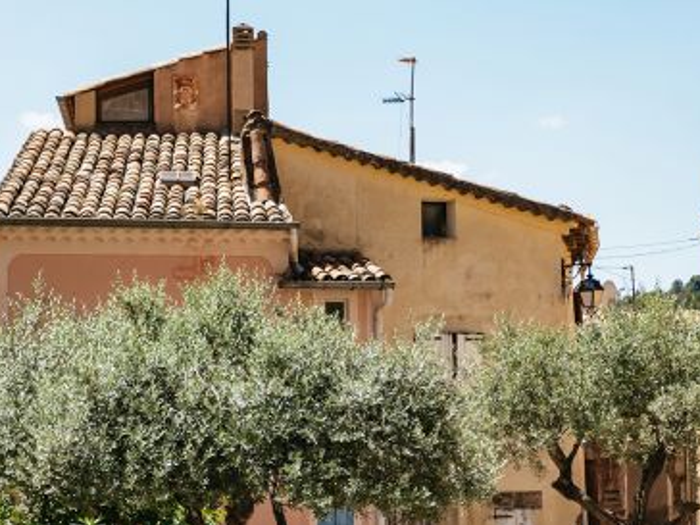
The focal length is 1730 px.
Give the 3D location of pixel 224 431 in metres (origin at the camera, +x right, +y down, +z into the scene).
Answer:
(-1.11, 1.49, 15.15)

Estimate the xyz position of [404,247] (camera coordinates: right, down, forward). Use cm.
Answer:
(86, -24, 2742)

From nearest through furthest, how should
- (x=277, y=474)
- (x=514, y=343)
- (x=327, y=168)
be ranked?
(x=277, y=474) → (x=514, y=343) → (x=327, y=168)

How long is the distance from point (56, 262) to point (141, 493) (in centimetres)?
990

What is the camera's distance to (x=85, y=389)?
15294 millimetres

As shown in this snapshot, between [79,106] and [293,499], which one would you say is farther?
[79,106]

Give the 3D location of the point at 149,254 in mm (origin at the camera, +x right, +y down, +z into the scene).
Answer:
(-2879, -109, 24758)

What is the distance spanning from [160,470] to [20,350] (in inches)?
124

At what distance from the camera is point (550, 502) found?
90.1ft

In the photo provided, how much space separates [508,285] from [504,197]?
56.2 inches

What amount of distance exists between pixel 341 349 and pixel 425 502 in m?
1.62

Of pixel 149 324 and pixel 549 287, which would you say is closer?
pixel 149 324

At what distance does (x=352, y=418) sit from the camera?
50.8 feet

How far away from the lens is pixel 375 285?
25.5 meters

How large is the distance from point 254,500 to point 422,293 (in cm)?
1172

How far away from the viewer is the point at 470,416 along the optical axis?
54.5ft

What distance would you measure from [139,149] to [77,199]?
10.1ft

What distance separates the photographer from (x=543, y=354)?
22456mm

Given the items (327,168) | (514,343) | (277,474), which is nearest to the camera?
(277,474)

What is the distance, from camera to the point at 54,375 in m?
16.0

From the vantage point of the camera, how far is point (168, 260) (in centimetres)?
2483

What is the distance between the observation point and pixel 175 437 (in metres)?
15.1
